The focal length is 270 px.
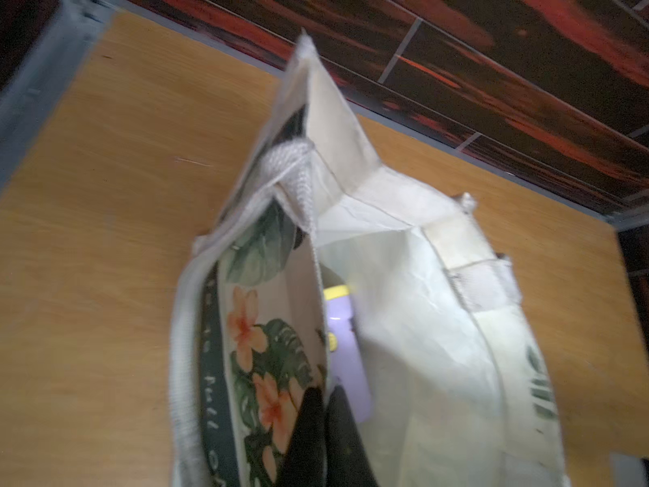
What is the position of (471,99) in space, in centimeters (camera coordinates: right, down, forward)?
(25.9, -23.8, 49.0)

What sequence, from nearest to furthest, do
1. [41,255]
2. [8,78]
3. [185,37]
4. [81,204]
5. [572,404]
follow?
[41,255] < [81,204] < [8,78] < [185,37] < [572,404]

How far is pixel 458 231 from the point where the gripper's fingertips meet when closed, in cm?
15.1

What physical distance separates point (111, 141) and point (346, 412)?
1.313 feet

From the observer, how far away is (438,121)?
541mm

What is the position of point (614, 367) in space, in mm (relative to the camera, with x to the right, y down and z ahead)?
(590, 235, 566)

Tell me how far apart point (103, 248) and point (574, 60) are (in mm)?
669

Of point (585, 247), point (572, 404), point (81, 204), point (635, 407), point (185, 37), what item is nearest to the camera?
point (81, 204)

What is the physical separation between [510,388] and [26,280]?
17.33 inches

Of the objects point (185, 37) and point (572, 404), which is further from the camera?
point (572, 404)

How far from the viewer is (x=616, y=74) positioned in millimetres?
421

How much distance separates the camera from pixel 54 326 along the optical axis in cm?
25.7

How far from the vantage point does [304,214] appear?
0.100 meters

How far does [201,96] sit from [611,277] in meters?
0.949

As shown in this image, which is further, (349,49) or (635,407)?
(635,407)

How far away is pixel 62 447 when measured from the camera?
23.5 centimetres

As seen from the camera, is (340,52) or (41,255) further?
(340,52)

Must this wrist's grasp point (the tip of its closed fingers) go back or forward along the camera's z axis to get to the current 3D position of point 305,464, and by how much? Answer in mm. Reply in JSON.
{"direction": "back", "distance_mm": 32}

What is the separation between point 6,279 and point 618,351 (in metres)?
0.997

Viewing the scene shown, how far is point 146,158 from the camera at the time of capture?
1.106 feet

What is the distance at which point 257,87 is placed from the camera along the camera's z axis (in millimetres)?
441

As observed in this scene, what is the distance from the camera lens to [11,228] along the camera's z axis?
0.876 feet

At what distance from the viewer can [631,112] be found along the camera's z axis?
474mm

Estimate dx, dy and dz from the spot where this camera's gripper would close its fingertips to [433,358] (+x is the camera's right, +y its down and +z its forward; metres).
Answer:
(0.092, 0.039, 0.133)

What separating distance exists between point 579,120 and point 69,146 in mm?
786

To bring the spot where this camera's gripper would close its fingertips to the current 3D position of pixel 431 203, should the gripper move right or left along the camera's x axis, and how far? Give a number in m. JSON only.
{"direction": "right", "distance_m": 0.074}

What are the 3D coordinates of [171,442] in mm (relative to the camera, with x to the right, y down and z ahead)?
(-151, 183, 264)
